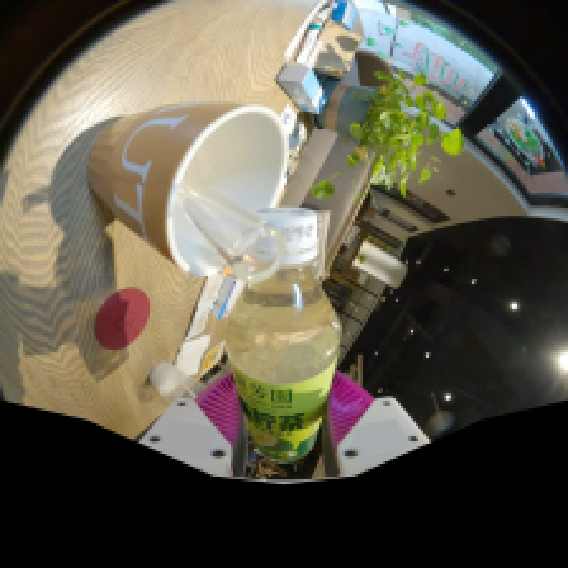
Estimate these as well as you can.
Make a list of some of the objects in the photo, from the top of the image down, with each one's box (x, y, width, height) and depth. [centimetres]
brown paper cup: [89, 104, 198, 172], 11.6 cm
white cylinder: [352, 241, 56, 48], 483.0 cm
red round coaster: [94, 289, 56, 61], 20.4 cm

